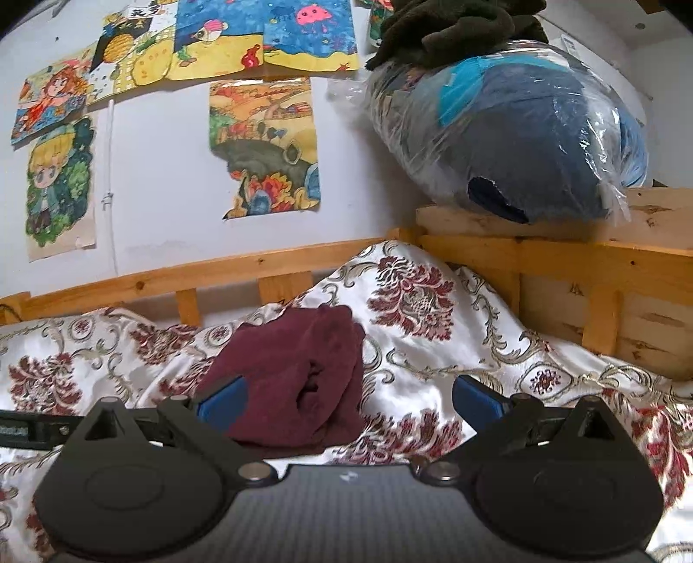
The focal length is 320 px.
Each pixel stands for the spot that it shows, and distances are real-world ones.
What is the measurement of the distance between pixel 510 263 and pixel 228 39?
0.838 m

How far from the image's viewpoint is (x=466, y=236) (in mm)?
560

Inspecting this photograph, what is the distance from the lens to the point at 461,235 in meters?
0.576

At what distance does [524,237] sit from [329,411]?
0.361 metres

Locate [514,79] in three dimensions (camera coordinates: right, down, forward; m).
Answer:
(0.215, -0.292, 0.306)

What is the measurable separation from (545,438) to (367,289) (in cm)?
48.1

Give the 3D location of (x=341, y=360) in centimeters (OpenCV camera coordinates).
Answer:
(-1.1, 6.9, 37.1)

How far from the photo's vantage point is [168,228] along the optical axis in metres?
0.646

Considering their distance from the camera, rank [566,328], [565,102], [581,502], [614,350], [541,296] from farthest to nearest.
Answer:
[541,296] > [566,328] > [614,350] > [565,102] > [581,502]

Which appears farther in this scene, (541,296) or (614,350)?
(541,296)

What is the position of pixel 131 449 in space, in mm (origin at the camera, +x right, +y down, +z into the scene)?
(-48, 32, 52)

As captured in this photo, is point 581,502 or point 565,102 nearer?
point 581,502

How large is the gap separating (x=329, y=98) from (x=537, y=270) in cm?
63.6

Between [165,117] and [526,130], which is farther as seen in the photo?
[165,117]

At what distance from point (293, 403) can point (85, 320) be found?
53.7cm

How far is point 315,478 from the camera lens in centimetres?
5.4

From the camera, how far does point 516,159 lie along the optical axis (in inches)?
12.26

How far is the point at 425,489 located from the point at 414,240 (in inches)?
27.56

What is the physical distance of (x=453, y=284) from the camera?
538 millimetres

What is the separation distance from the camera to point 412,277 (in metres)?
0.544

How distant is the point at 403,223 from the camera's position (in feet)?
2.636

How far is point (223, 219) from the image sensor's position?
68.1cm

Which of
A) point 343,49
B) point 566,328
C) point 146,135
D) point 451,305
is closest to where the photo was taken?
point 566,328
